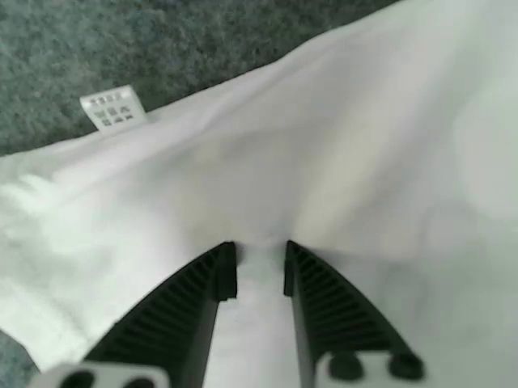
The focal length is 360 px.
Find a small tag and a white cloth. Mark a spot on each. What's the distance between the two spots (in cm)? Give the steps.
Small tag: at (126, 109), depth: about 13.4 cm
White cloth: at (364, 149), depth: about 14.1 cm
Difference in the image plane: about 9.0 cm
Depth difference = 14.1 - 13.4 = 0.7 cm
Distance = sqrt(difference in the image plane^2 + depth difference^2) = sqrt(9.0^2 + 0.7^2) = 9.0 cm
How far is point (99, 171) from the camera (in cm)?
13.9
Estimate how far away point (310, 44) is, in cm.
13.2
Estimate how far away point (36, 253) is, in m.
0.14
